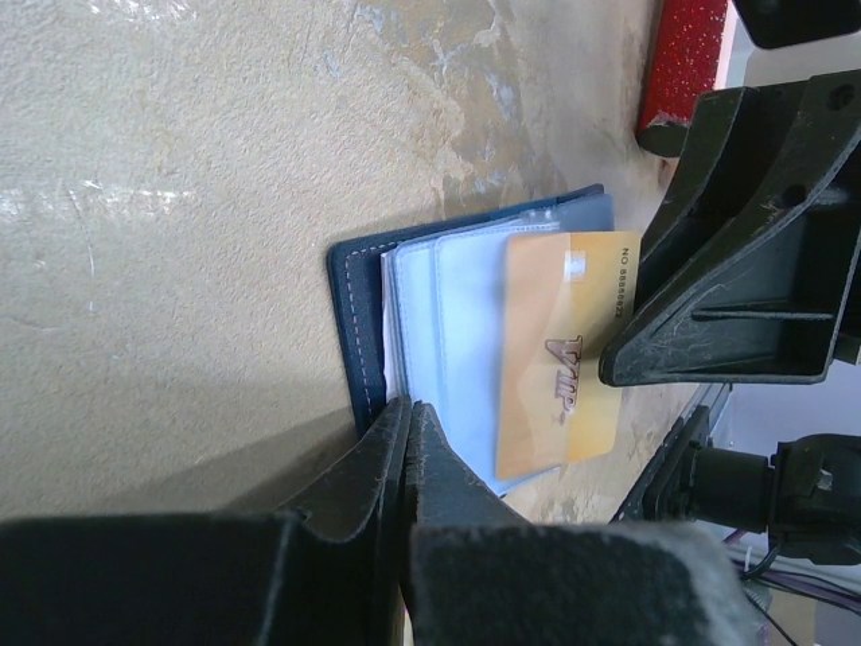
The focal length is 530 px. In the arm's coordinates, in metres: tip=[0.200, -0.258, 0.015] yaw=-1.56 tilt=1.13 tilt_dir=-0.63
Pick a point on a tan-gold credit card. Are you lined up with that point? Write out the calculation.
Tan-gold credit card: at (569, 281)
Going straight down, the gripper lands at: (389, 410)
Gap right in the image ~ 0.045 m
Gap up in the image ~ 0.039 m
Image right, in the arm's axes = (cos(yaw), sin(yaw)) = (cos(-1.56), sin(-1.56)) = (0.011, -1.000)
Image up, in the arm's axes = (-sin(yaw), cos(yaw)) = (1.000, 0.011)
Move = gap right * image right + gap up * image up = 0.045 * (0.011, -1.000) + 0.039 * (1.000, 0.011) = (0.039, -0.045) m
Goal = tip + move = (0.200, -0.258) + (0.039, -0.045) = (0.239, -0.303) m
Length of the move = sqrt(0.039**2 + (-0.045)**2) = 0.060 m
Lined up (within 0.02 m)? 0.060 >= 0.02, so no
